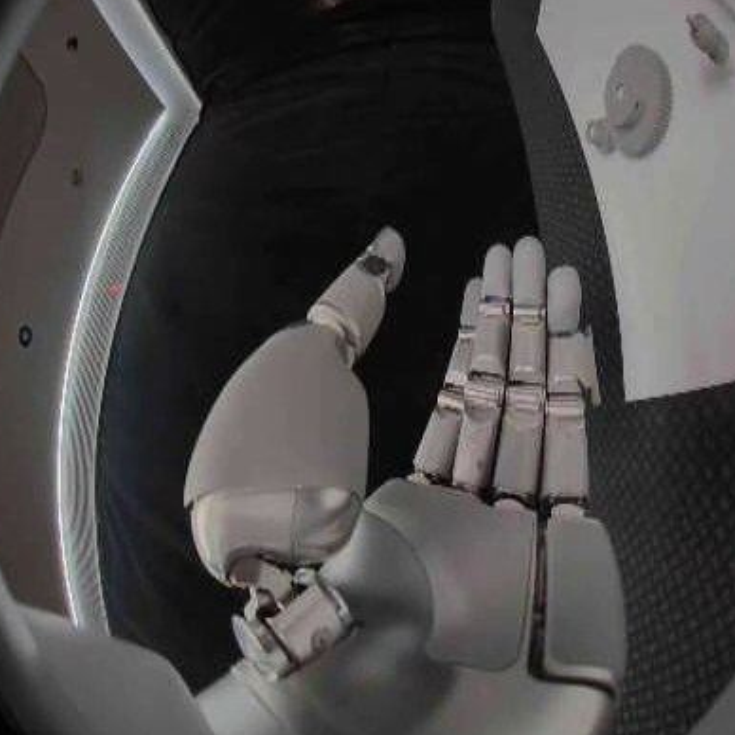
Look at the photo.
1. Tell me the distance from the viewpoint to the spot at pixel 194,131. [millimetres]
1112 millimetres
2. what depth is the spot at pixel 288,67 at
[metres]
0.980 metres
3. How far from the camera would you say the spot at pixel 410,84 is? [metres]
0.784 metres
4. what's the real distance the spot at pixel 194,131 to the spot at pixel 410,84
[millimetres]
1303 millimetres
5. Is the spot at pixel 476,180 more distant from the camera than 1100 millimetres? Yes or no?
No
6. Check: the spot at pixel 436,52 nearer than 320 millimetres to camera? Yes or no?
No
